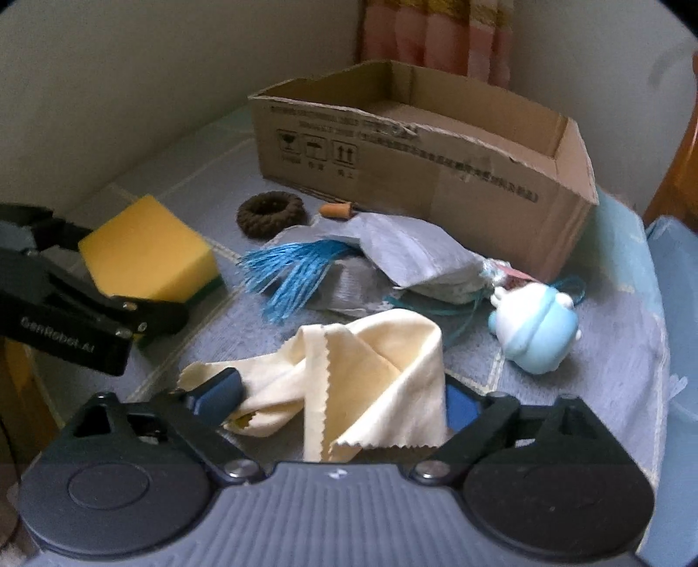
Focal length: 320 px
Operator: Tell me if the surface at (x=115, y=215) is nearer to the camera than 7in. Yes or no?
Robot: No.
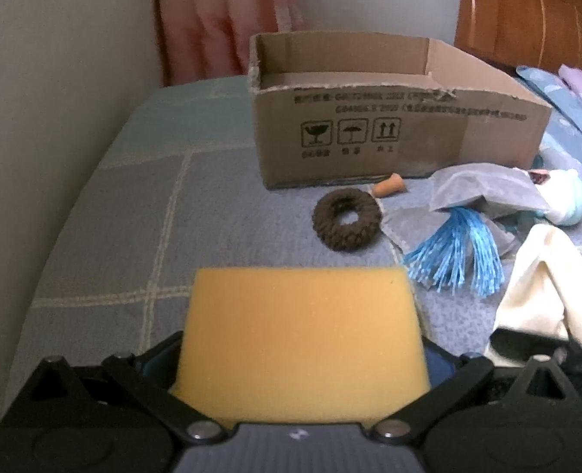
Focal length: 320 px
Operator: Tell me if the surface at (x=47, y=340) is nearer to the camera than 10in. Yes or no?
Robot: Yes.
